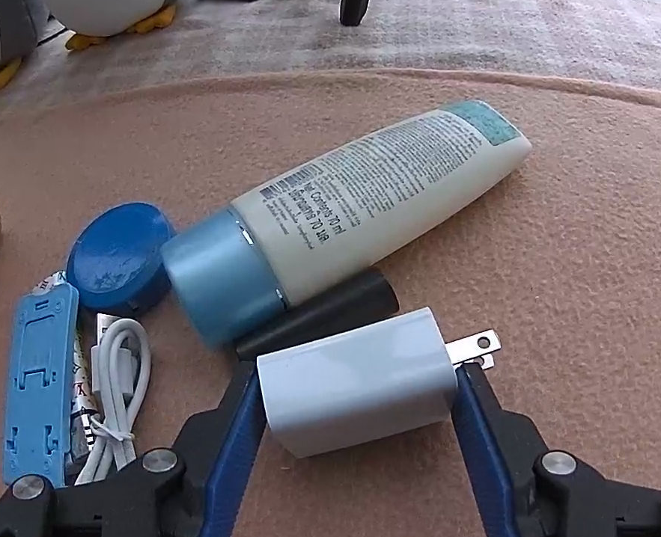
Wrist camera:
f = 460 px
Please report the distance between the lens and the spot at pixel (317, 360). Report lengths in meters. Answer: 0.111 m.
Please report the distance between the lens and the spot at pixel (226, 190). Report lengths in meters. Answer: 0.192 m.
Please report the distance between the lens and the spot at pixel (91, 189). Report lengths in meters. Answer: 0.208 m.
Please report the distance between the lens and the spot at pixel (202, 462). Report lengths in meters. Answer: 0.081 m.
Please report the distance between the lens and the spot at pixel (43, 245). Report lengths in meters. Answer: 0.194 m.
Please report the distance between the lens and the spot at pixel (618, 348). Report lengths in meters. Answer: 0.132 m.
